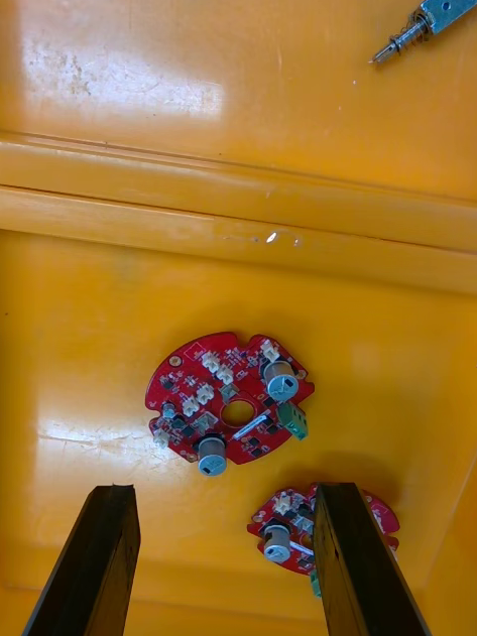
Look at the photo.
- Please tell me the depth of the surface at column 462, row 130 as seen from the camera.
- Looks like 18.7 centimeters.
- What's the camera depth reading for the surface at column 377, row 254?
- 14.4 centimeters, roughly.
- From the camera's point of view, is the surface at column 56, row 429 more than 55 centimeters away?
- No
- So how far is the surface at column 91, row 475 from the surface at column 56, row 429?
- The distance is about 3.8 centimeters.
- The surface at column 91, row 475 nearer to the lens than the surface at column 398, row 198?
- No
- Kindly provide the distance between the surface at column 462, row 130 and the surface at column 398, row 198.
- They're about 8.5 centimeters apart.
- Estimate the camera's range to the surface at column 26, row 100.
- Estimated at 18.4 centimeters.
